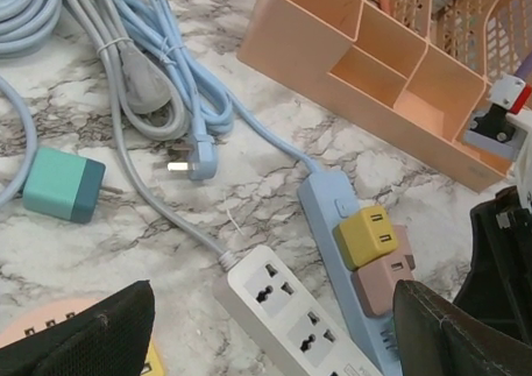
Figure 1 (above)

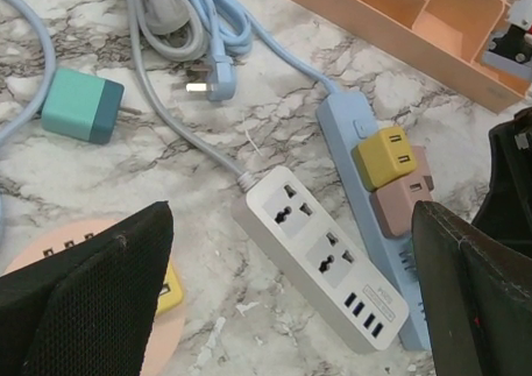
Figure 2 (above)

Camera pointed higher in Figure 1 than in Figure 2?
yes
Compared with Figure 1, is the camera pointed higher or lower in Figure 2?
lower
